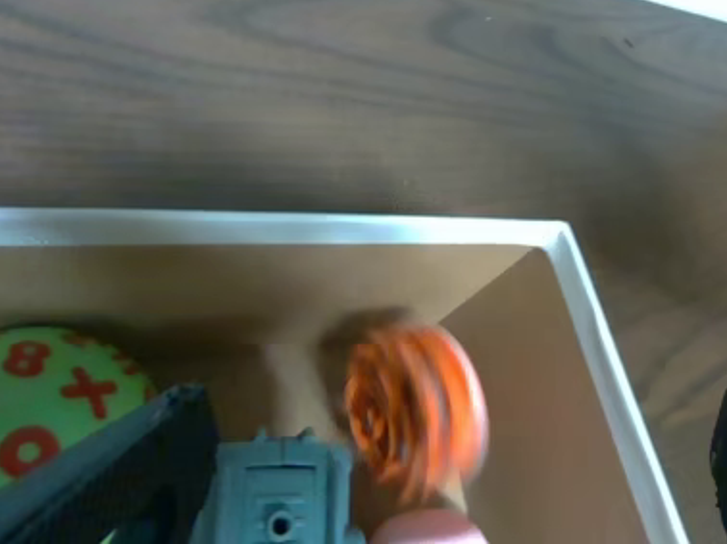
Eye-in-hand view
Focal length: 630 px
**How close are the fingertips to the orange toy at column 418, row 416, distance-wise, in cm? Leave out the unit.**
11.2

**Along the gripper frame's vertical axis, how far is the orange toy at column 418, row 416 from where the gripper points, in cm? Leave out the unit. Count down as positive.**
7.9

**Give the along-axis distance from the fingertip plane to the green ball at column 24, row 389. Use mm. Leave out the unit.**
36

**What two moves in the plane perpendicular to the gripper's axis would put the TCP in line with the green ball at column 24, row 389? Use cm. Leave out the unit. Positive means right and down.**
(-9.7, 2.8)

